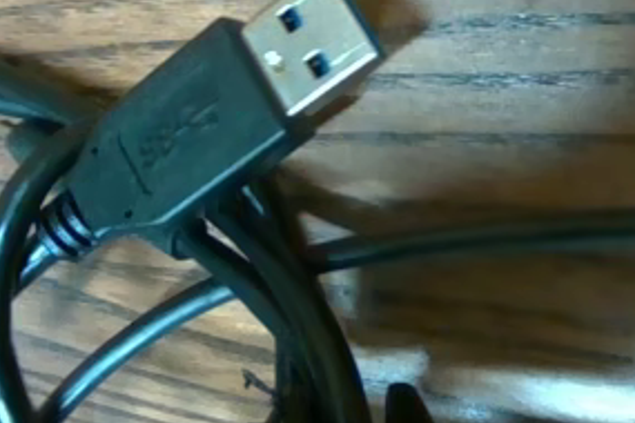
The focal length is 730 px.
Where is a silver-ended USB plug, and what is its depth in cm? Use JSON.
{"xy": [313, 43], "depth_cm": 7.8}
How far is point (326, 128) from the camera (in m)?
0.098
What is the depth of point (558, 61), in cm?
8.5
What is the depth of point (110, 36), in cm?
10.6
